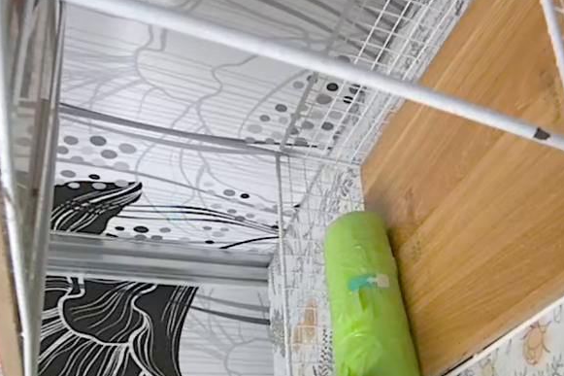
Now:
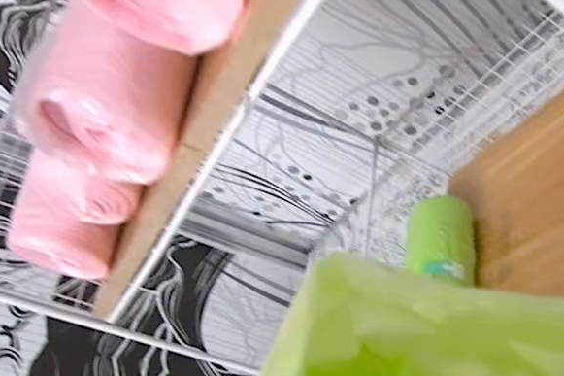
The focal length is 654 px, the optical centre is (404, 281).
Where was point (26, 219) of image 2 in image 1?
out of view
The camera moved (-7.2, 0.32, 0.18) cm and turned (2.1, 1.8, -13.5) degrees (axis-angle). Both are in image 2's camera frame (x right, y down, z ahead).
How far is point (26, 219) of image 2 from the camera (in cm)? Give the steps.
In image 1: out of view, so can't triangulate
Depth ≈ 29.7 cm
